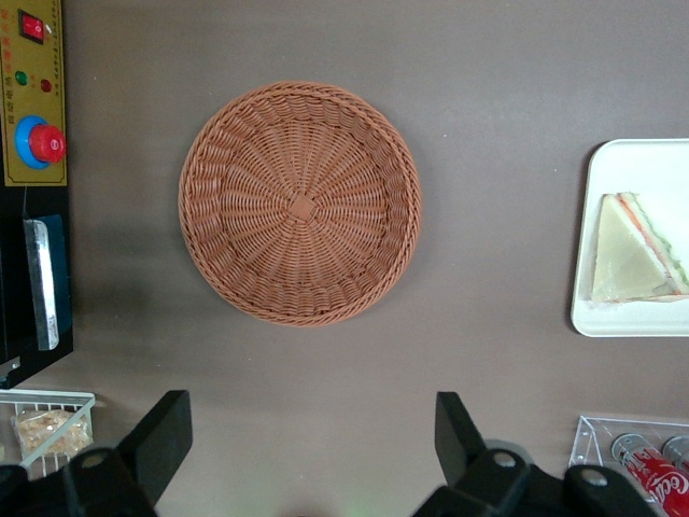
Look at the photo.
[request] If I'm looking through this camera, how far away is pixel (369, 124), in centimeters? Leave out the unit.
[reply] 47.7
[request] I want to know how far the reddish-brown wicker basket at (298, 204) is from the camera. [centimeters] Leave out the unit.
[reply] 54.0
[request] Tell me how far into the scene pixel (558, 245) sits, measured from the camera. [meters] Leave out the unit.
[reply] 0.560
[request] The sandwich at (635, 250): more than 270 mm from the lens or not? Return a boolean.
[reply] True
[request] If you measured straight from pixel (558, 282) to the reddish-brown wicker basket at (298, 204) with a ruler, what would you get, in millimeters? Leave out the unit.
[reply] 369
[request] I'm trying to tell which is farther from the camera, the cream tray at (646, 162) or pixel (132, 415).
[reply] pixel (132, 415)
